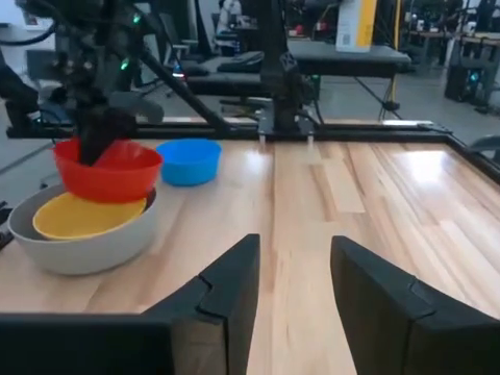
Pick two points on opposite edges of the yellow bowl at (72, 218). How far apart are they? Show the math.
Actual size: about 11.2 cm
Edge pixels: (33, 216), (136, 216)
Apparent size = 136 - 33 = 103 px
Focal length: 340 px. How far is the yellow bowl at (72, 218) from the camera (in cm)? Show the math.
Distance from the camera = focal length * actual size / apparent size = 340 * 11.2 / 103 = 37.0 cm
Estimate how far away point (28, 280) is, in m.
0.360
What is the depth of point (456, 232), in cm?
44.7
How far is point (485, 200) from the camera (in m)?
0.525
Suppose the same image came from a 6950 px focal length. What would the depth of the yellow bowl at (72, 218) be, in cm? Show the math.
Distance from the camera = focal length * actual size / apparent size = 6950 * 11.2 / 103 = 755.7 cm
